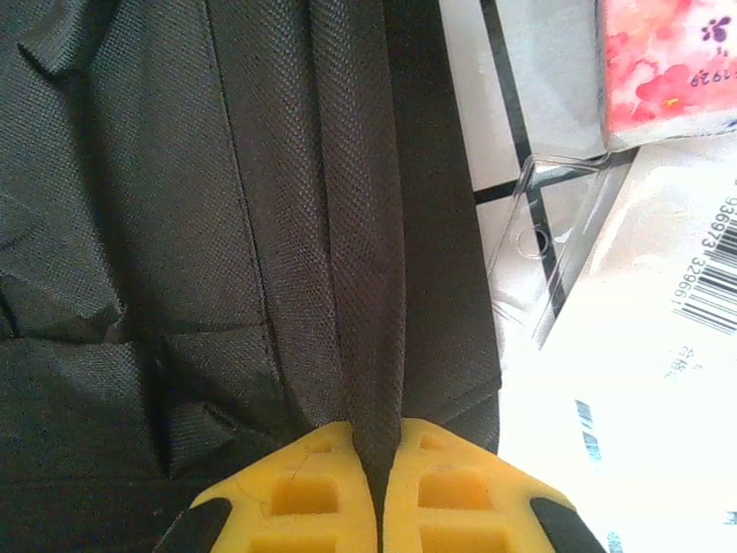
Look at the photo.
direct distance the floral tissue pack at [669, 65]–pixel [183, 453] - 16.2 centimetres
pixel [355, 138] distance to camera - 8.3 centimetres
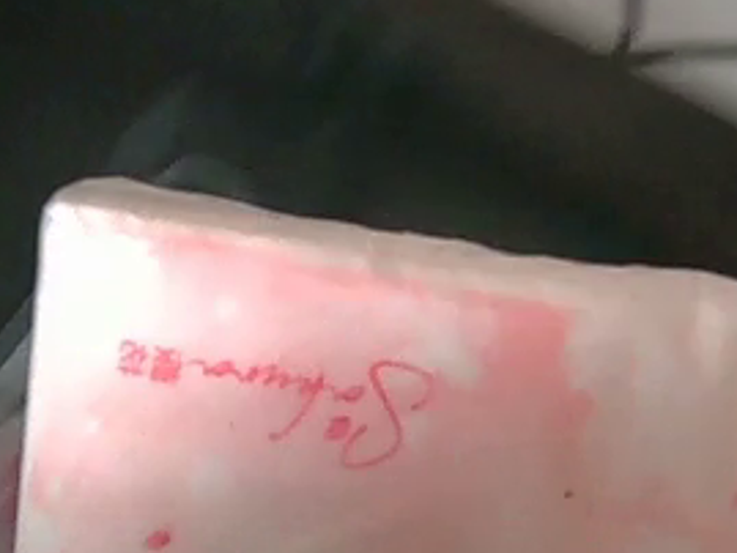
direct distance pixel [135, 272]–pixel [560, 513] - 2.7 centimetres
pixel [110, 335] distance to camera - 5.8 centimetres
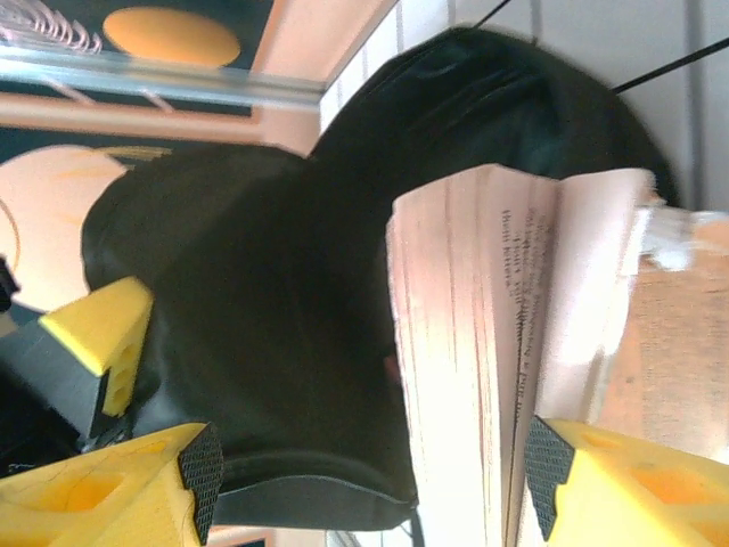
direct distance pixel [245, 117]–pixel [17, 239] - 39.9 centimetres
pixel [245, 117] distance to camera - 78.1 centimetres
